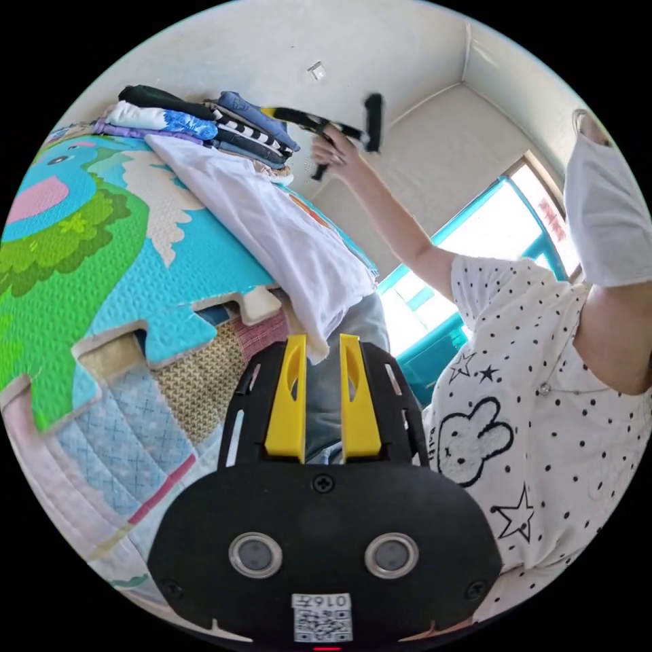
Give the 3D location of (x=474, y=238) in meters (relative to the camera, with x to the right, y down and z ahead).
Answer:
(1.555, -1.007, 1.553)

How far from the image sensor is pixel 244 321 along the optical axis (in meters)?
0.151

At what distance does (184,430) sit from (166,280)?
0.108m

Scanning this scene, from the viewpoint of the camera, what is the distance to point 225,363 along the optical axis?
0.482 ft

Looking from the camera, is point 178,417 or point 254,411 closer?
point 254,411

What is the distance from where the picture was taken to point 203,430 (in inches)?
4.61

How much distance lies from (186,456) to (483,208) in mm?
2596

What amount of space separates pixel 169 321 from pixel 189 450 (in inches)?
3.78

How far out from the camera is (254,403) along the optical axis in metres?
0.074

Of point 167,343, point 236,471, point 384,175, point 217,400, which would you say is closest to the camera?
point 236,471

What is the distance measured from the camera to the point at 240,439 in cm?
6.1

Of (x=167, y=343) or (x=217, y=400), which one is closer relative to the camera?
(x=167, y=343)

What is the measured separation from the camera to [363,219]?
65.69 inches

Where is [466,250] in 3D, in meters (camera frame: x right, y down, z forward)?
(1.476, -0.869, 1.633)

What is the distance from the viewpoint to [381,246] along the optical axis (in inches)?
66.64

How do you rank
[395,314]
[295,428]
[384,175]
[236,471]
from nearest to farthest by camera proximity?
[236,471] → [295,428] → [384,175] → [395,314]

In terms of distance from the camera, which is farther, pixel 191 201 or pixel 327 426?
pixel 327 426

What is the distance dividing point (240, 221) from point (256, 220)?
0.066ft

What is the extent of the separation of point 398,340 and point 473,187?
75.68 inches

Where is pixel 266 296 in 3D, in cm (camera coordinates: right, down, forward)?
(-6.2, -3.4, 17.8)

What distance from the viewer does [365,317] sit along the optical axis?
0.493 m

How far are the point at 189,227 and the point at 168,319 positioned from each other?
12.0 cm

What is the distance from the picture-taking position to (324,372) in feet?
1.540
